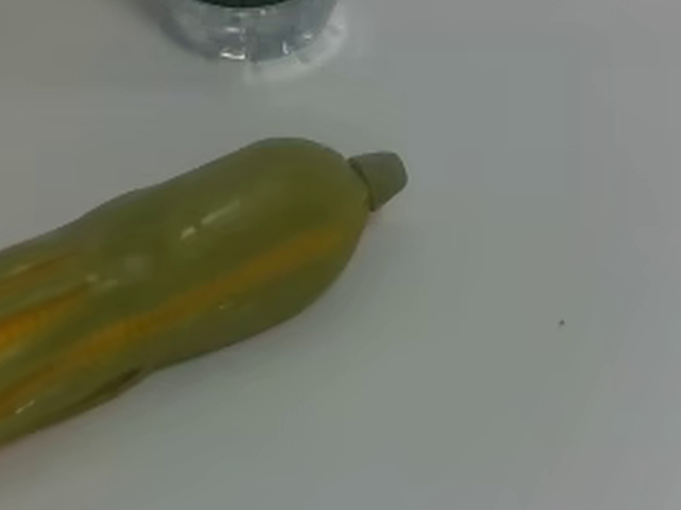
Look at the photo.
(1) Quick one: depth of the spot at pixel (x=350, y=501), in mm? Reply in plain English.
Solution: The spot at pixel (x=350, y=501) sits 414 millimetres from the camera.
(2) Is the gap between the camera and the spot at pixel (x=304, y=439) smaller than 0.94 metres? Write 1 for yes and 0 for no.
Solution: 1
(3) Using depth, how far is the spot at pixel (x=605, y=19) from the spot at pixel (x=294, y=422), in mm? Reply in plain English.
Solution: The direct distance between the spot at pixel (x=605, y=19) and the spot at pixel (x=294, y=422) works out to 193 millimetres.
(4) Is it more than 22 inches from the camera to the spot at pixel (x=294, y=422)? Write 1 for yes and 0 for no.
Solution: 0
